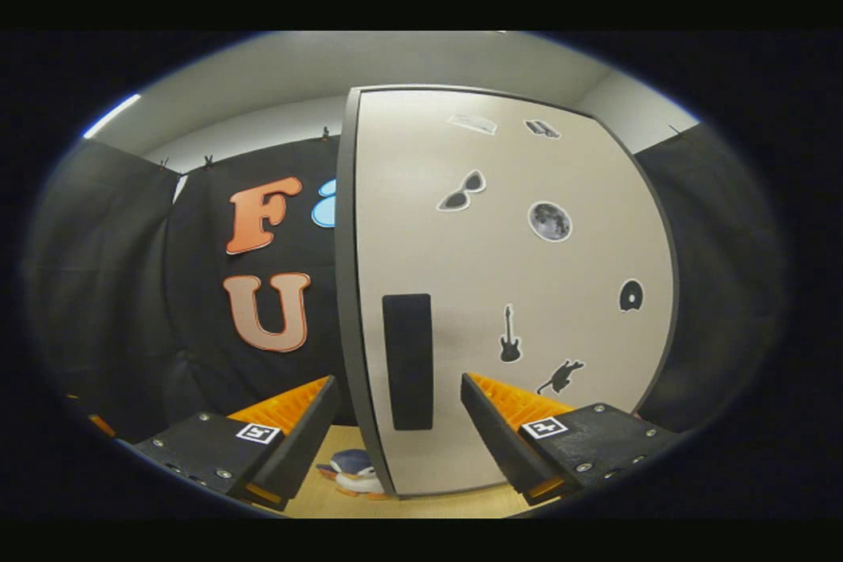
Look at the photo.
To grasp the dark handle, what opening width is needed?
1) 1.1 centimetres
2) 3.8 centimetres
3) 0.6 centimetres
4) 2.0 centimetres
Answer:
2
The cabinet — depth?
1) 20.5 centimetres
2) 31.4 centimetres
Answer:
1
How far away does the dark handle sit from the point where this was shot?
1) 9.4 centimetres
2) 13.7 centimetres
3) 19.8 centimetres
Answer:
3
